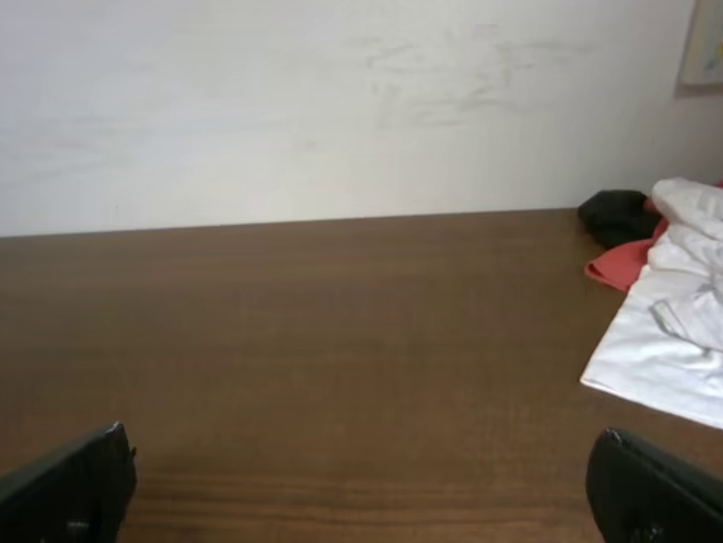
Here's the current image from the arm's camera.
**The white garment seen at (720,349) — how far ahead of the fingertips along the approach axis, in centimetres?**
22.2 cm

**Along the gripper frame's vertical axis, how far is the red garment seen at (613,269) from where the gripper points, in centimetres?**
down by 11.9 cm

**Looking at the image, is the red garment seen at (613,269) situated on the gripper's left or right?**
right

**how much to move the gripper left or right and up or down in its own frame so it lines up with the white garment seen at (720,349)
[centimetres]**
right by 25.6 cm, then down by 12.4 cm

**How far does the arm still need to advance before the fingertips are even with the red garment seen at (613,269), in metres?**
0.348 m

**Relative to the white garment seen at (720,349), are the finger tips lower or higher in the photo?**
lower

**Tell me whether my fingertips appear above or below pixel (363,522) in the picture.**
above

